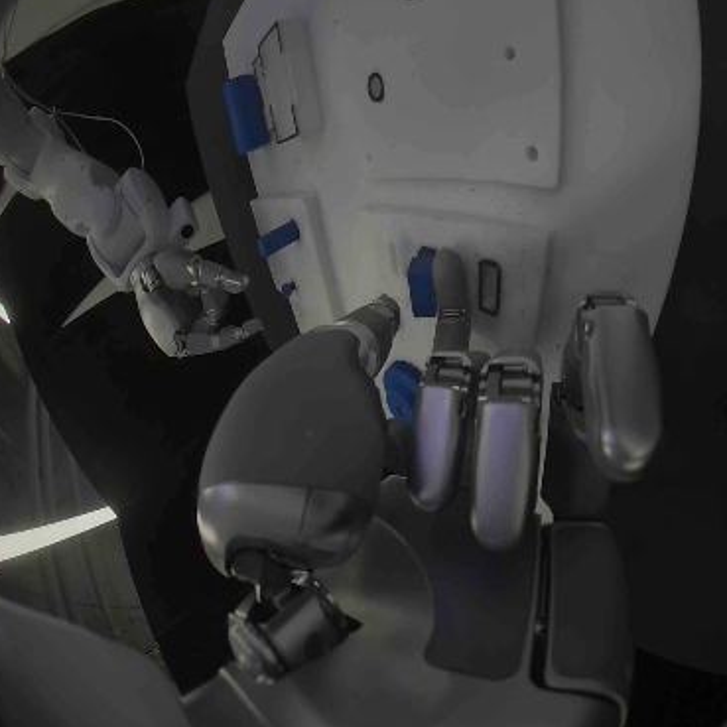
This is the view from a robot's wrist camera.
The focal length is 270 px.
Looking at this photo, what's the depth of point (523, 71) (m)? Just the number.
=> 0.057
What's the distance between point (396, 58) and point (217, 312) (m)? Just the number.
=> 0.303
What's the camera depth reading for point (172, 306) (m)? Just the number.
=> 0.280
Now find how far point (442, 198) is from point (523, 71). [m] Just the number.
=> 0.064
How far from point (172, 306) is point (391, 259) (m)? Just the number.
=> 0.277
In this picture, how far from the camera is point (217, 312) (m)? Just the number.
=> 0.311
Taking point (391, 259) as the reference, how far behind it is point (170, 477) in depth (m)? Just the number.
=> 0.943
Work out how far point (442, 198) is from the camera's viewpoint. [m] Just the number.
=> 0.118
